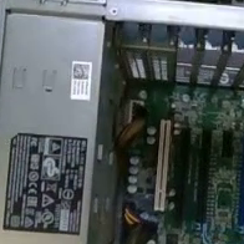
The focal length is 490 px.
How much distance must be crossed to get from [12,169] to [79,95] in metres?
0.066

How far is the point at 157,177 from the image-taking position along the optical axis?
0.459 meters

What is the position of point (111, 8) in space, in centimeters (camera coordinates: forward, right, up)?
(34.1, -0.6, 7.5)

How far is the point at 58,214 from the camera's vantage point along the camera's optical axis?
1.080 feet

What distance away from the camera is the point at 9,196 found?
1.095ft

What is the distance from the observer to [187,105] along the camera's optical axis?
480 millimetres

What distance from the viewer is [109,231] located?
16.11 inches

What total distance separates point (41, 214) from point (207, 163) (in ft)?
0.639

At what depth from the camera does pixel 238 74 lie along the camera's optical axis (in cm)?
42.6

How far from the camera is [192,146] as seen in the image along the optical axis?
0.473 metres

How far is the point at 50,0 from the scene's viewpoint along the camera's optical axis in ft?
1.138

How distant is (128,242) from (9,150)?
121 mm

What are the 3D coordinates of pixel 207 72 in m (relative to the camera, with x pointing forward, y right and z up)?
(0.434, 0.076, 0.043)

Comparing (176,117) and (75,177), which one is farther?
(176,117)

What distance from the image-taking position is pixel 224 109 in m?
0.477

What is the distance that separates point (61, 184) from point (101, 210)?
0.050 meters

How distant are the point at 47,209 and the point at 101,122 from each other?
71 millimetres

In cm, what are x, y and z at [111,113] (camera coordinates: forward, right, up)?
(39.4, -0.7, 0.6)

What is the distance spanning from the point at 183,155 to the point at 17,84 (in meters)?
0.189
